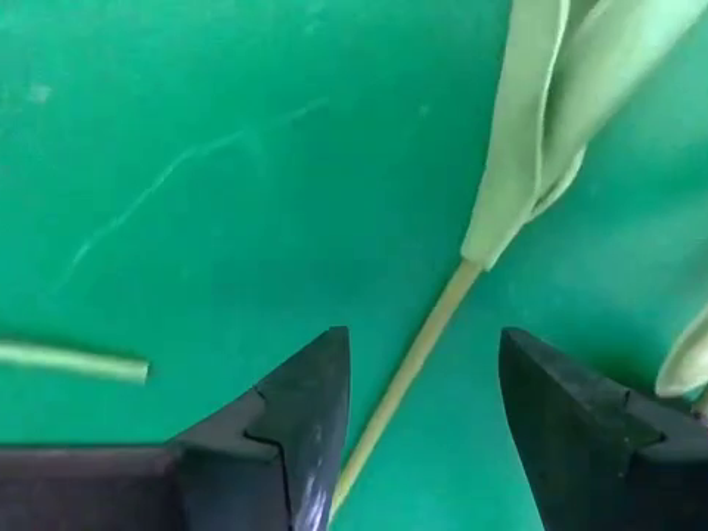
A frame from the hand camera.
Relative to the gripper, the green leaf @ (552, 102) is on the right.
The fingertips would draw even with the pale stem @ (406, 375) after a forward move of 0.5 inches.
